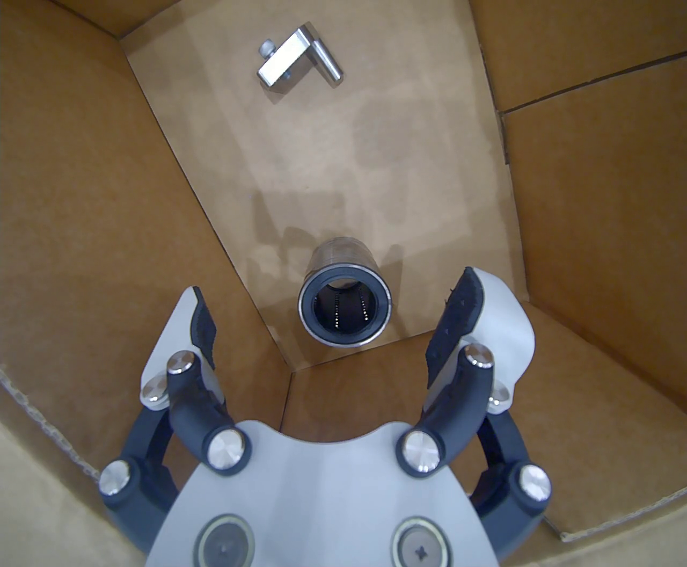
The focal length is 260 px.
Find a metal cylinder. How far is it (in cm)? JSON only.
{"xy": [344, 300], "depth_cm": 17.6}
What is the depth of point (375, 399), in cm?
18.0
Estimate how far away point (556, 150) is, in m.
0.13
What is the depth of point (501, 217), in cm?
18.7
